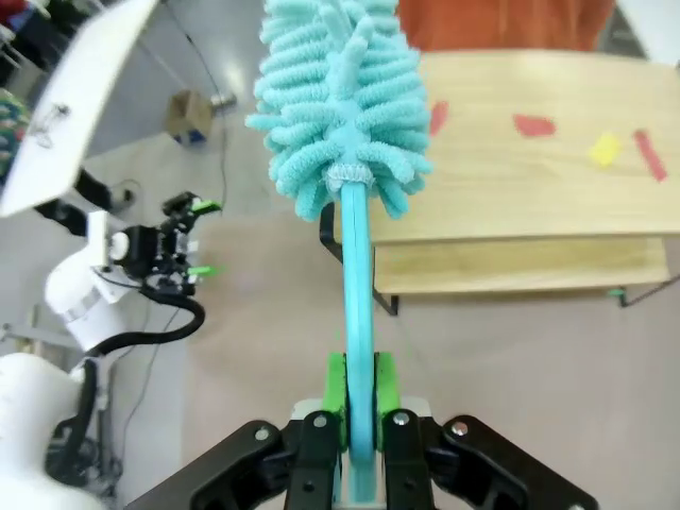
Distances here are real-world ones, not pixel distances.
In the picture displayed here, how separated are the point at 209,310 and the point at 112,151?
1659 millimetres

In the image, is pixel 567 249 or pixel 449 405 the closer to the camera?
pixel 567 249

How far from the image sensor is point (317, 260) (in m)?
0.703

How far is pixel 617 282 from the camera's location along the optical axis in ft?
1.214

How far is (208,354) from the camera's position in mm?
742

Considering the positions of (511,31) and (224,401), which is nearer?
(511,31)

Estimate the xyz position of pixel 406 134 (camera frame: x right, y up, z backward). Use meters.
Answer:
(0.028, 0.049, -0.136)

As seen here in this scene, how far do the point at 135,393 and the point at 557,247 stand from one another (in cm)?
145.1

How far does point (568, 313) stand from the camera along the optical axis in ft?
1.673

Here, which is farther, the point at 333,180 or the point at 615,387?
the point at 615,387

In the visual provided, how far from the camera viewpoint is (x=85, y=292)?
1.653 feet

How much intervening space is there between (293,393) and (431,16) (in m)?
0.682

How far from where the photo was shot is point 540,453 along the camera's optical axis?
0.468m

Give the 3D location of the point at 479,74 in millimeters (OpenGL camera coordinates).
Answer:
(176, 225, -395)

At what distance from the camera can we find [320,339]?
65.9cm

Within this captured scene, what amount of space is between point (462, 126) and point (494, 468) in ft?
1.236

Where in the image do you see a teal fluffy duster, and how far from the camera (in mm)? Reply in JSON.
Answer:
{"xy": [341, 107], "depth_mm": 132}

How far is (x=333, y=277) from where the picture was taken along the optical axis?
0.682 meters
